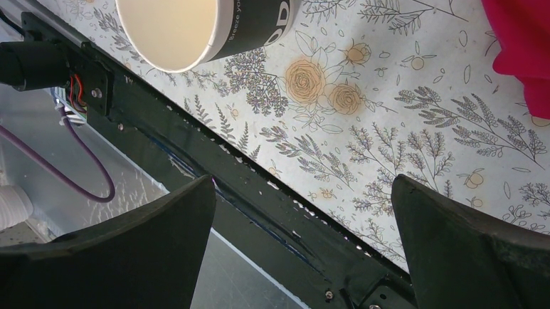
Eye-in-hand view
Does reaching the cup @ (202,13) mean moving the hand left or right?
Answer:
Easy: left.
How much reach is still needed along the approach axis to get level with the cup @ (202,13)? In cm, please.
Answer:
Roughly 8.9 centimeters ahead of the tips.
